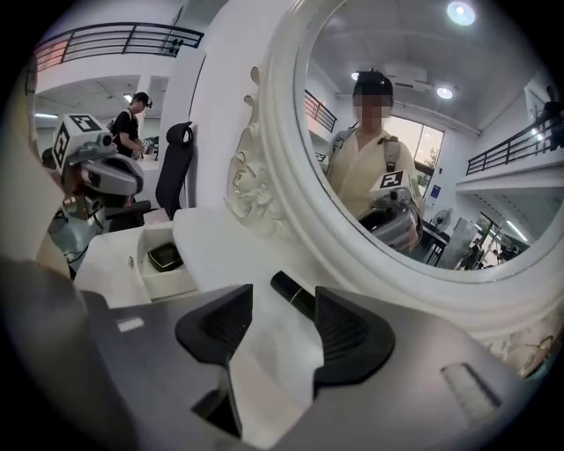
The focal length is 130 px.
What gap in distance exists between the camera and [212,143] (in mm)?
462

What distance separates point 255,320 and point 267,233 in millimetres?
133

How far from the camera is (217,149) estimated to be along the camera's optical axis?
0.435 metres

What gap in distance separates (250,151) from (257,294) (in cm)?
23.6

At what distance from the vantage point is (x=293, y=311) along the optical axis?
145 mm

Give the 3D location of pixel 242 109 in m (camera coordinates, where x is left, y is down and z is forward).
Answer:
(0.114, -0.311, 0.293)

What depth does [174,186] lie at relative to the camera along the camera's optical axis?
0.679m

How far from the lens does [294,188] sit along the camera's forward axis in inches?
5.99

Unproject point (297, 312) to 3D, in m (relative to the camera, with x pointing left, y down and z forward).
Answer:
(-0.016, 0.110, 0.144)

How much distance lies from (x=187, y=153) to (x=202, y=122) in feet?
0.647

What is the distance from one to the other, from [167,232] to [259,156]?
0.265m

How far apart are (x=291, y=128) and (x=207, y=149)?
0.553 m

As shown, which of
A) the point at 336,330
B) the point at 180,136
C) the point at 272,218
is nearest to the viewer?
the point at 336,330

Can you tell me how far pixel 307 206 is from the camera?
0.145 meters

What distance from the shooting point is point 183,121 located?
0.833 meters

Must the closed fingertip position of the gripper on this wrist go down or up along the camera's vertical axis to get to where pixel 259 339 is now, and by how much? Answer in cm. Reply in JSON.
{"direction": "down", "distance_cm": 6.7}

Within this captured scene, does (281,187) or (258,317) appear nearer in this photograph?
(258,317)

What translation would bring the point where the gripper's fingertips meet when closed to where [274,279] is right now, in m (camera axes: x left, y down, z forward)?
(0.006, 0.023, 0.060)

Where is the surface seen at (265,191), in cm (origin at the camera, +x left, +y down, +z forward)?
(3.0, -5.0, 21.3)

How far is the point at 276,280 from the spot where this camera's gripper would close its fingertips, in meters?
0.063

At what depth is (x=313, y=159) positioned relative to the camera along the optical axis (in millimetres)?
163

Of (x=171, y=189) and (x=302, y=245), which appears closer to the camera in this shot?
(x=302, y=245)

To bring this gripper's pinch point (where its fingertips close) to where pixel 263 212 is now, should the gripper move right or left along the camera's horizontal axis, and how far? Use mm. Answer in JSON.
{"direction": "left", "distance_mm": 28}

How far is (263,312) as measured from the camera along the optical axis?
0.449ft

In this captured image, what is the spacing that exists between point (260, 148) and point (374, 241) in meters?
0.209

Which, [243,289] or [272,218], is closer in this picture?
[243,289]

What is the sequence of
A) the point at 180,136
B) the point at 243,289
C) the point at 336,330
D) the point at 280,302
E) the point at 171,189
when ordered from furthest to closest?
1. the point at 171,189
2. the point at 180,136
3. the point at 280,302
4. the point at 243,289
5. the point at 336,330
